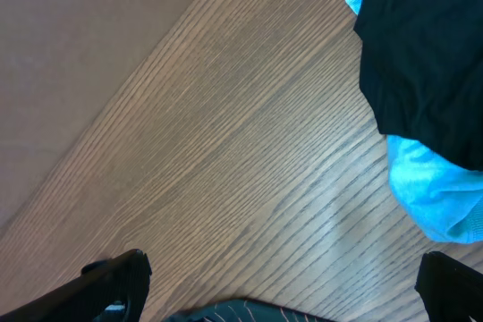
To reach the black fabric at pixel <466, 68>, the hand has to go right.
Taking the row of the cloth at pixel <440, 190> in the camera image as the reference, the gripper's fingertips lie below it.
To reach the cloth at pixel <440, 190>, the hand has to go right.
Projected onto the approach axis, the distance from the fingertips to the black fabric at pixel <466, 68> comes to 13.4 cm.
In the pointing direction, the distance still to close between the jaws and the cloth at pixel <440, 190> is 11.1 cm.
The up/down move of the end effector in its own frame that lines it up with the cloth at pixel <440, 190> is 3.7 cm down.
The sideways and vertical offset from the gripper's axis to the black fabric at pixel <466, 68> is 12.4 cm to the right and 4.6 cm up.
